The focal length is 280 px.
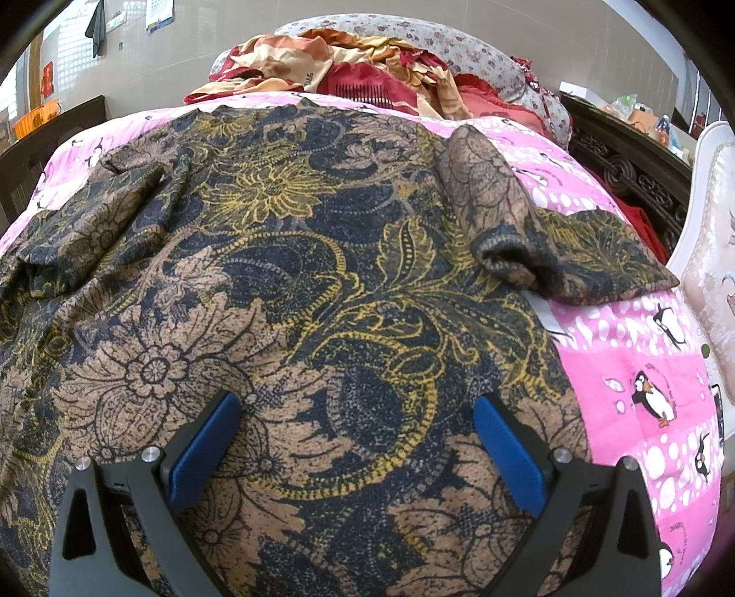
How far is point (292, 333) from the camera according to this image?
0.410ft

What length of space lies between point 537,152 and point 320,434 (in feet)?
1.40

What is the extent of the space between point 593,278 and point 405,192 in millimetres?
154

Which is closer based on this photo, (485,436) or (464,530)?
(464,530)

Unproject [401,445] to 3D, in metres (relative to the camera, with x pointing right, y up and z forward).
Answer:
(0.017, -0.048, 0.093)

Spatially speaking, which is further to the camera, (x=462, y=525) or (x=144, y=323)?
(x=144, y=323)

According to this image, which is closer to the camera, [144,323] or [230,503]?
[230,503]

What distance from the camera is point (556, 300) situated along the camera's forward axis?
0.15m

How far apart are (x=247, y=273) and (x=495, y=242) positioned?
0.13 m

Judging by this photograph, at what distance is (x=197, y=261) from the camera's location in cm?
14.5

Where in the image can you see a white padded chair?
[712,257]

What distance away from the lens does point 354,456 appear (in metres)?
0.09

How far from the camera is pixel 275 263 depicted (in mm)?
147

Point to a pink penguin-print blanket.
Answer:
[643,368]

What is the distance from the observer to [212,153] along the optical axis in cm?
20.6

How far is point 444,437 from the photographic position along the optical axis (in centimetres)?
9.5

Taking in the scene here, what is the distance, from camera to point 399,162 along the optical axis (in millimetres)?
202

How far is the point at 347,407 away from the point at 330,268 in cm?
7.8

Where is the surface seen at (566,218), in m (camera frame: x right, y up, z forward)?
(0.206, 0.092, 0.205)
